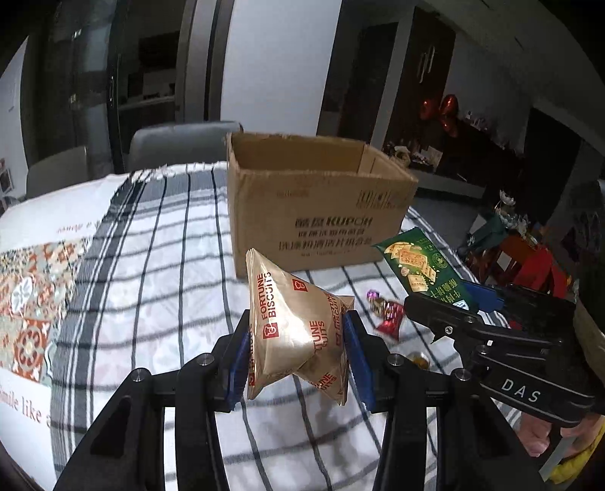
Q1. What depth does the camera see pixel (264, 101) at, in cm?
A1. 115.0 cm

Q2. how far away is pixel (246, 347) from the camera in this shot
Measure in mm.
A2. 87 mm

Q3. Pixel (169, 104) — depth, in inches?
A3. 91.7 in

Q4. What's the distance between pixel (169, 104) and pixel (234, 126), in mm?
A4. 2796 mm

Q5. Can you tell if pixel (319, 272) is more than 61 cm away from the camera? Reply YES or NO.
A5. NO

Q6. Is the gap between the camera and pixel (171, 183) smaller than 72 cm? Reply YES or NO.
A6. YES

